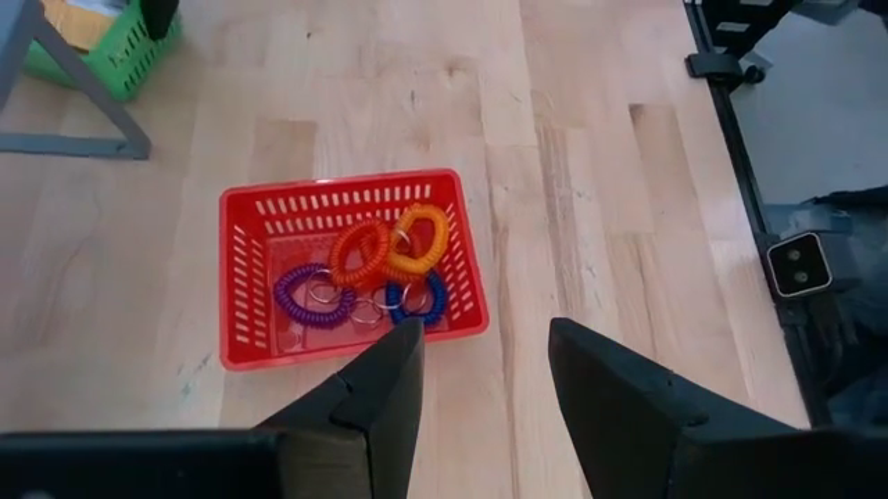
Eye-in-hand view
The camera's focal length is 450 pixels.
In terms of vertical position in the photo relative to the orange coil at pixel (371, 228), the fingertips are further down.
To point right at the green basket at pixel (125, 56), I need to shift 255 mm left and 82 mm up.
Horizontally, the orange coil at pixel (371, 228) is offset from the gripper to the left.
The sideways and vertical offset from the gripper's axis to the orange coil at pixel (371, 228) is 66 mm left and 37 mm down.
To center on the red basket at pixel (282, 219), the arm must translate left.
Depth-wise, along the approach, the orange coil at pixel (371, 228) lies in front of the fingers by 212 mm.
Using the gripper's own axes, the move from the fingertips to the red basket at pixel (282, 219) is 125 mm left, 28 mm down and 203 mm forward.
